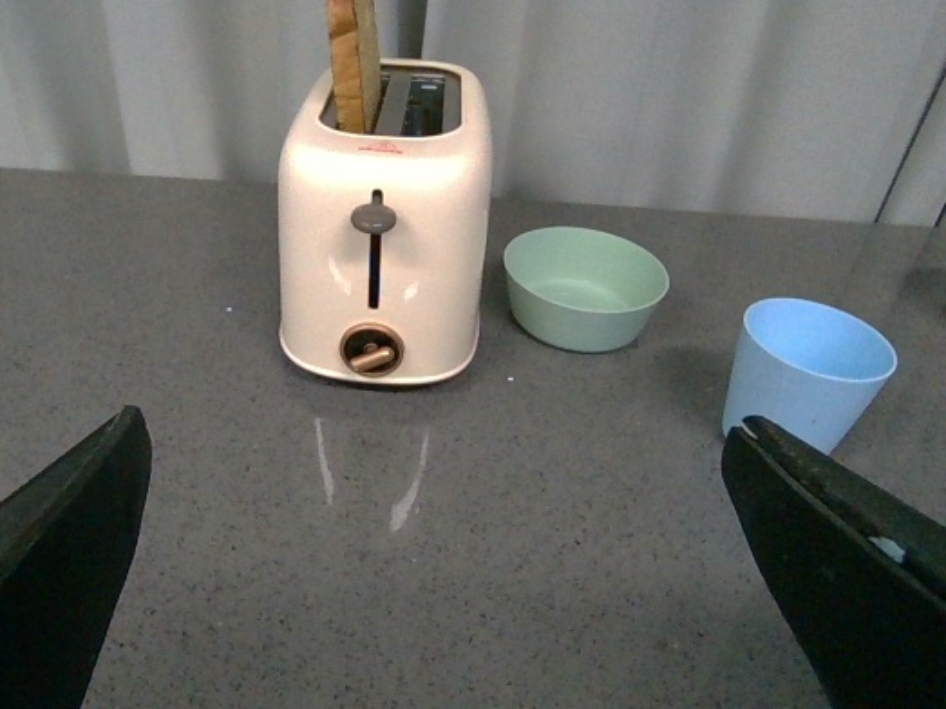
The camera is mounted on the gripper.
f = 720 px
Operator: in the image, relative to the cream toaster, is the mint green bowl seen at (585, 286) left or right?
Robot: right
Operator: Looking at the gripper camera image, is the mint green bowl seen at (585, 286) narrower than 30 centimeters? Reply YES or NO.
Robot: YES
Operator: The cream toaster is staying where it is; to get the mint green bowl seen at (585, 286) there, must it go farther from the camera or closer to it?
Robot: closer
